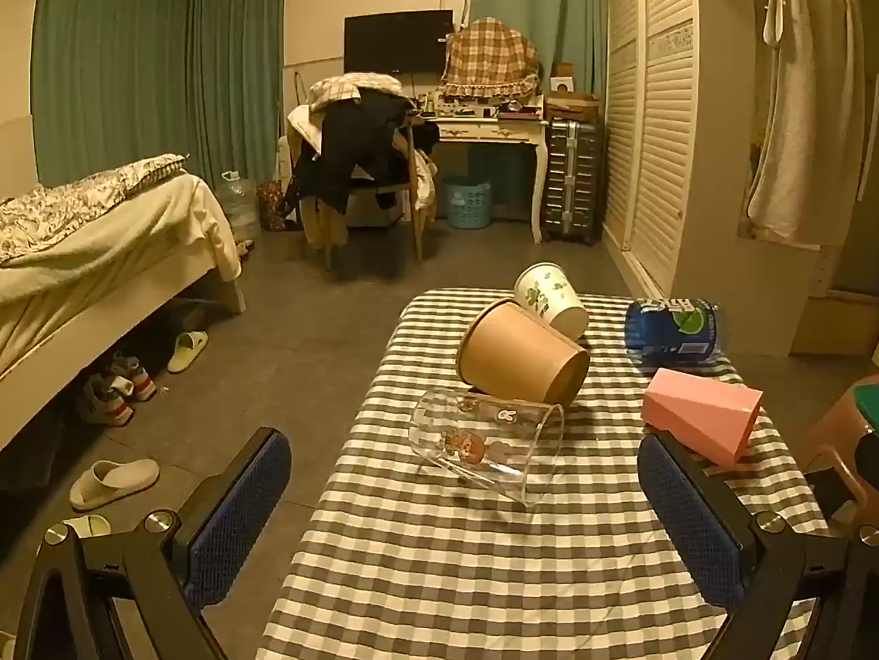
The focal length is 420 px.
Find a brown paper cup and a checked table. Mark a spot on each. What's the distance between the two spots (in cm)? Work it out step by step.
Brown paper cup: pixel (519, 353), depth ≈ 33.4 cm
Checked table: pixel (480, 584), depth ≈ 21.7 cm
Difference in the image plane ≈ 13.5 cm
Depth difference = 33.4 − 21.7 = 11.7 cm
Total distance = √(difference in the image plane² + depth difference²) = √(13.5² + 11.7²) = 17.9 cm
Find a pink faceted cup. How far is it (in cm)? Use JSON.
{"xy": [703, 414], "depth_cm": 28.4}
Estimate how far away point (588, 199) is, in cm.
227.4
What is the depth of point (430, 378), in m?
0.411
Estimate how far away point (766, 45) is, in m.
0.859
